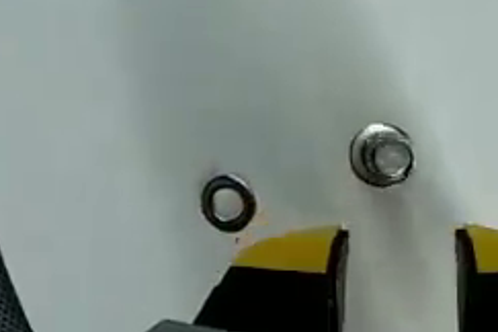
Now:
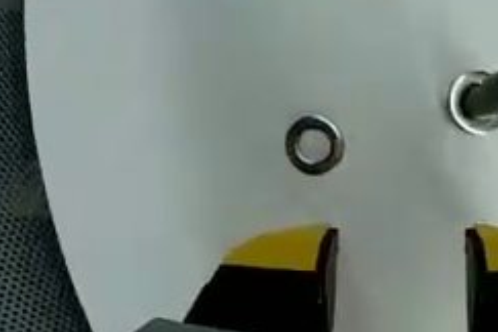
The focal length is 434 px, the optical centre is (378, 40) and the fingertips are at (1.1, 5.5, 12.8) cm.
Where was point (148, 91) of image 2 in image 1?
[78, 150]
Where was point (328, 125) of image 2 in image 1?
[238, 182]
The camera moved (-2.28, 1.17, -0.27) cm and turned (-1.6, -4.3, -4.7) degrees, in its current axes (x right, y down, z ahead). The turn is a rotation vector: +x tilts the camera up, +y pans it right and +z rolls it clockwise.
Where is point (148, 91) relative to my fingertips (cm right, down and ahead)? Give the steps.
Match in image 1: (78, 150)
Lens distortion: too large to triangulate
Depth by eye ≈ 14.7 cm
Right of the camera ≈ -8.7 cm
Down from the camera ≈ 1.9 cm
From the fingertips = (right, down, depth) − fingertips = (-8.7, 1.9, 14.7) − (1.1, 5.5, 12.8) = (-9.8, -3.6, 1.9) cm
Between the fingers? no
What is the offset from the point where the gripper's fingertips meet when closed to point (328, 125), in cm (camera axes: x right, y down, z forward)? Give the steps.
Match in image 1: (238, 182)
Lens distortion: too large to triangulate
Depth by eye ≈ 14.2 cm
Right of the camera = (x − centre x) × depth ÷ focal length = (328 − 378) × 14.2 ÷ 434 = -1.6 cm
Down from the camera = (y − centre y) × depth ÷ focal length = (125 − 40) × 14.2 ÷ 434 = 2.8 cm
From the fingertips = (right, down, depth) − fingertips = (-1.6, 2.8, 14.2) − (1.1, 5.5, 12.8) = (-2.7, -2.7, 1.4) cm
Between the fingers? no
